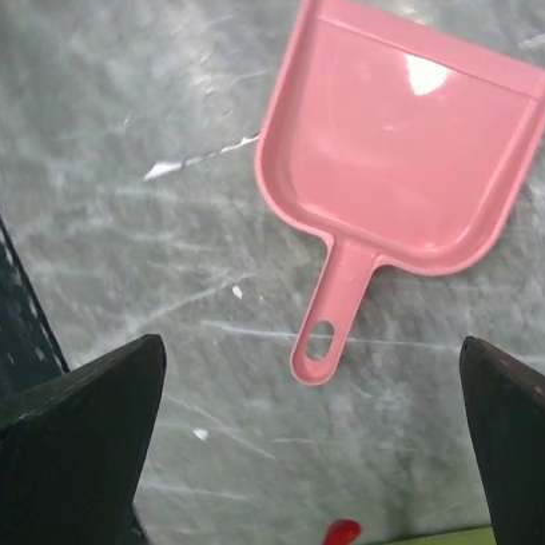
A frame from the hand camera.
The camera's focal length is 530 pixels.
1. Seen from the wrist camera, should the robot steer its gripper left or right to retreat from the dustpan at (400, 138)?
left
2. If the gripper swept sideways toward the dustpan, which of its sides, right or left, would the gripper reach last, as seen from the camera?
right
